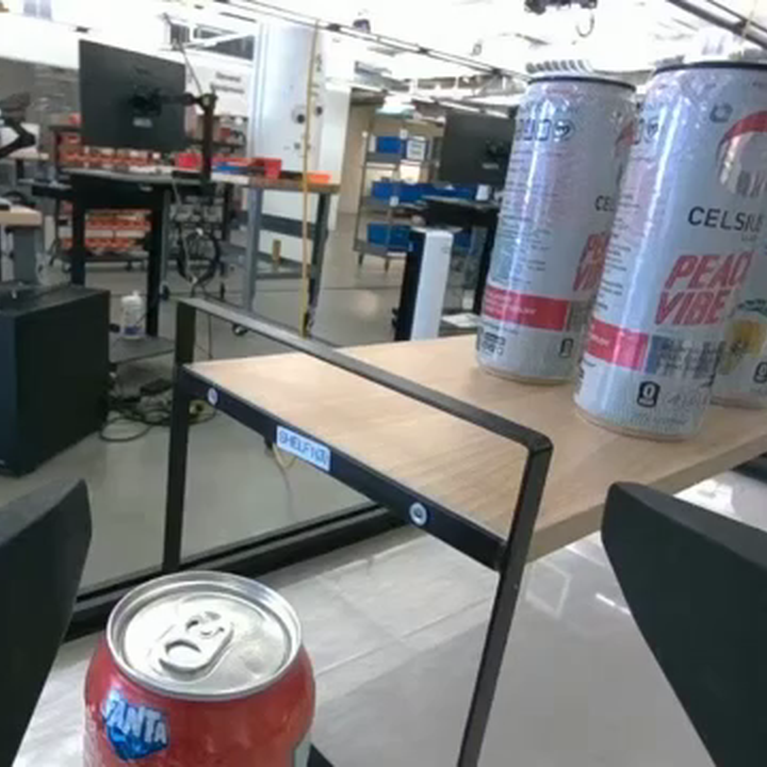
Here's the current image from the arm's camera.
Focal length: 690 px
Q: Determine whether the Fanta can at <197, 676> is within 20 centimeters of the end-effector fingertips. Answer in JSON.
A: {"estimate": true}
